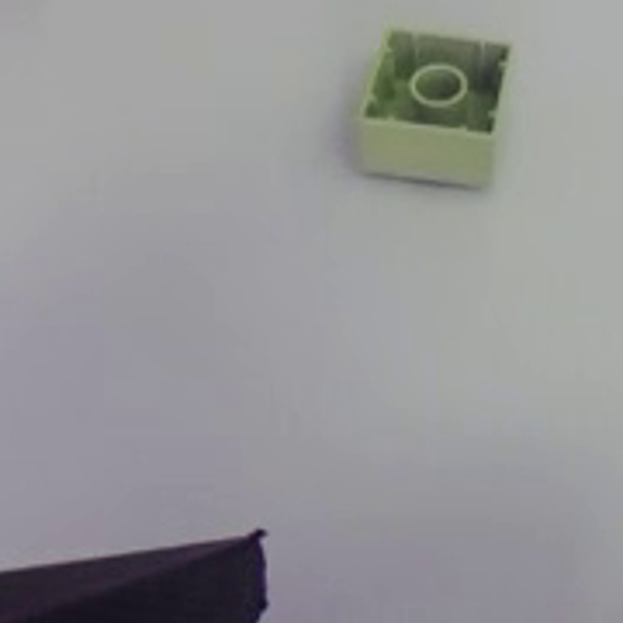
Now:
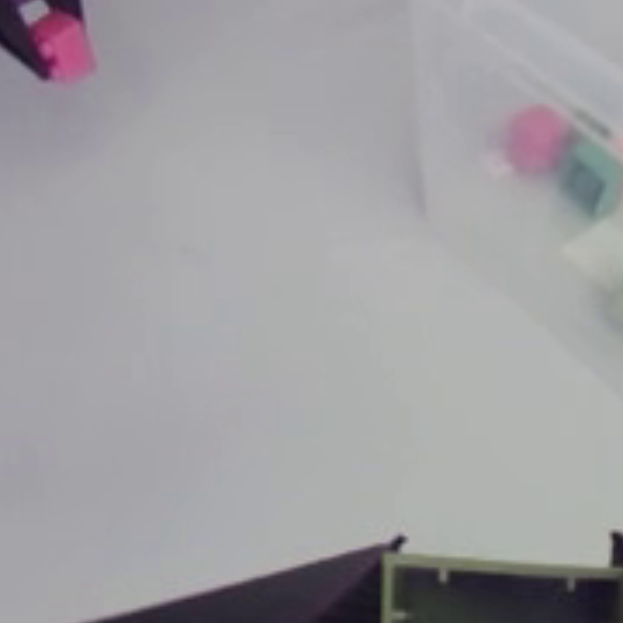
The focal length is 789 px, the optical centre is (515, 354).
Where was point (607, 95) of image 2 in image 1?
out of view
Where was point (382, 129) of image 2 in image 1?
out of view
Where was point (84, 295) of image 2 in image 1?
out of view
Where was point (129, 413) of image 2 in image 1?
out of view
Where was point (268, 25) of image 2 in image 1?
out of view
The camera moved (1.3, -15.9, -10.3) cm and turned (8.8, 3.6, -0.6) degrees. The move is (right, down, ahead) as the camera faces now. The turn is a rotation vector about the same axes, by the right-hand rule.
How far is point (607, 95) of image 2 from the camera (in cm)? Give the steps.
In image 1: out of view, so can't triangulate
Depth ≈ 24.9 cm
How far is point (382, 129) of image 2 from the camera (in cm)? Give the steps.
In image 1: out of view, so can't triangulate
Depth ≈ 46.9 cm
